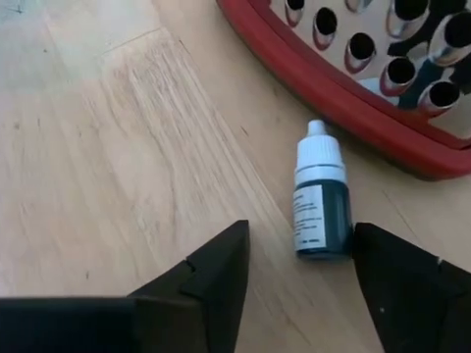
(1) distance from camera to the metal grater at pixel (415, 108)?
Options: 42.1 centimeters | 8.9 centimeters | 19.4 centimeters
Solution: 8.9 centimeters
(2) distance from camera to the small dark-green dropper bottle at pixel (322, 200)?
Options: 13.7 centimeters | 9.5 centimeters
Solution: 9.5 centimeters
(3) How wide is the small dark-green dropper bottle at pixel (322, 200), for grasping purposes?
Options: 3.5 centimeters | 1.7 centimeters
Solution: 1.7 centimeters
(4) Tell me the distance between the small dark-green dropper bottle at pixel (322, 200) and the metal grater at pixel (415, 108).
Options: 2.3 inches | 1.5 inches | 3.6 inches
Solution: 1.5 inches
